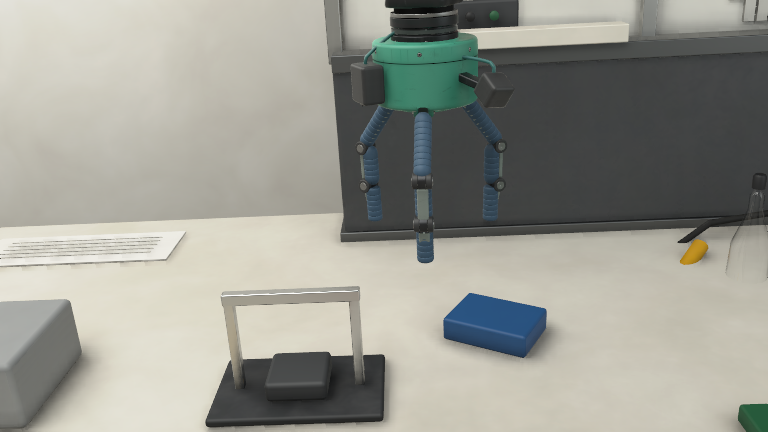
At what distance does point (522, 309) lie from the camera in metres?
1.340

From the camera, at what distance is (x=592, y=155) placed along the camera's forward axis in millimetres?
1722

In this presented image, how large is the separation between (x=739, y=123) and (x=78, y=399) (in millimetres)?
1526

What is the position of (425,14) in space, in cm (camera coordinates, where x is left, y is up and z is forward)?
(-3.7, 18.0, 64.1)

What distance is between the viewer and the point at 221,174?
8.583 feet

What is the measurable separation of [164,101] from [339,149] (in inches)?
41.77

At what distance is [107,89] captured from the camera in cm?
251.1

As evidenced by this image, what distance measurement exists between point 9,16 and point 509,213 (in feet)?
6.001

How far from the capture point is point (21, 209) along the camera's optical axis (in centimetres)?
267.7

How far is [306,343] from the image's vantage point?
1352 mm

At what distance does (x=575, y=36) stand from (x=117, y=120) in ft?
5.471

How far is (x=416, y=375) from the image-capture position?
123.4cm

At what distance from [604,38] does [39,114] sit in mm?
1954

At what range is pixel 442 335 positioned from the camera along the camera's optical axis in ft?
4.443

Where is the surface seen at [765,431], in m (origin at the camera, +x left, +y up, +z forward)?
(-0.534, -0.302, 1.007)

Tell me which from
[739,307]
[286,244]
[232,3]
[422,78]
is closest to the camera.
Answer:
[422,78]

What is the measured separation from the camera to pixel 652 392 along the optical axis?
3.788 ft

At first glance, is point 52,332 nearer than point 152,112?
Yes

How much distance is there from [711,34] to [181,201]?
1.841 metres

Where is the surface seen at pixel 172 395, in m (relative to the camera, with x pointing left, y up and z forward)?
(0.357, -0.303, 1.216)

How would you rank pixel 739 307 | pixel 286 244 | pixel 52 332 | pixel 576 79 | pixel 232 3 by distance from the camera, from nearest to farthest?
pixel 52 332 < pixel 739 307 < pixel 576 79 < pixel 286 244 < pixel 232 3

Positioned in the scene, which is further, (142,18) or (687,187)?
(142,18)

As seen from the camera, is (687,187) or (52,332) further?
(687,187)
